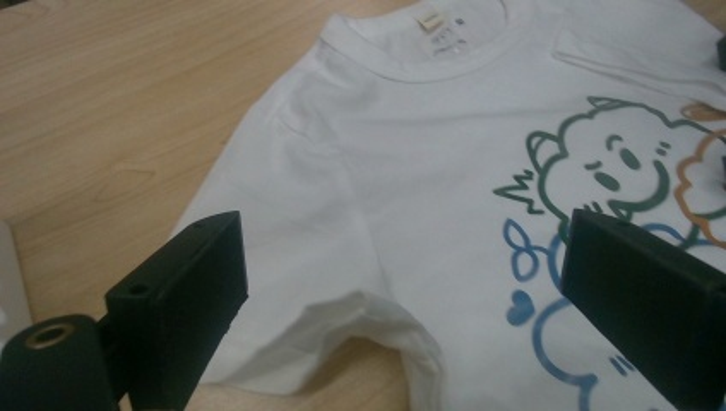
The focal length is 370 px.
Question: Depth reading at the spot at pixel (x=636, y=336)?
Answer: 0.070 meters

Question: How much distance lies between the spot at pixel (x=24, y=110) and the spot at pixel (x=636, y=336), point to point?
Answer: 0.295 meters

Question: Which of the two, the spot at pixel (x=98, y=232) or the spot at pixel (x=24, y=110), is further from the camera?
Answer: the spot at pixel (x=24, y=110)

